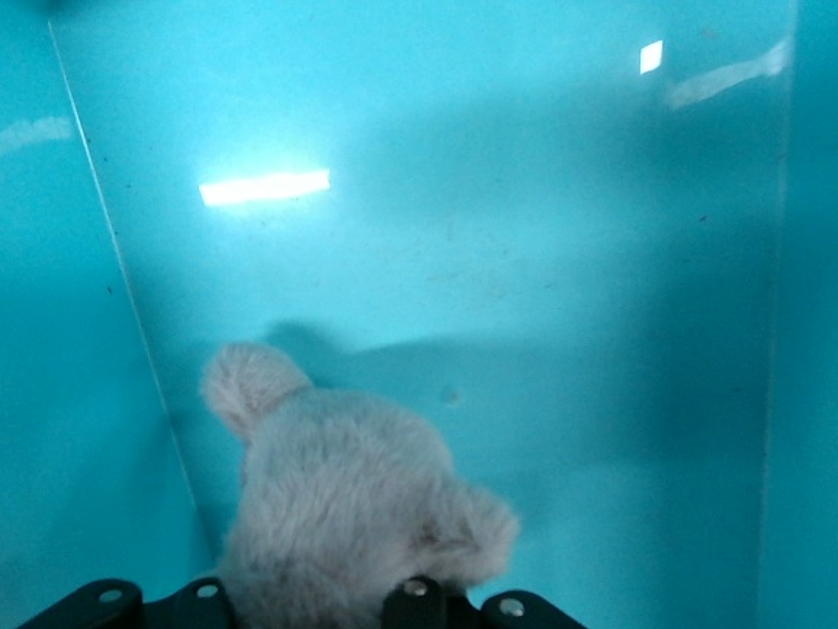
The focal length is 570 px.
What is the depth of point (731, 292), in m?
0.19
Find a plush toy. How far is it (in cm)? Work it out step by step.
Pixel: (355, 507)
Edge pixels: (233, 525), (501, 504)
Span in the image = √((501 − 233)² + (525 − 504)²) = 269 px
Actual span ≈ 6.0 cm
Distance from the camera = focal length × actual span / span in the image = 570 × 6.0 / 269 = 12.7 cm
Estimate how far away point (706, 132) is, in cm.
17.2
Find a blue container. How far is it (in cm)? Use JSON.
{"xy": [539, 221], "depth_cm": 18.3}
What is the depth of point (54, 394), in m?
0.16
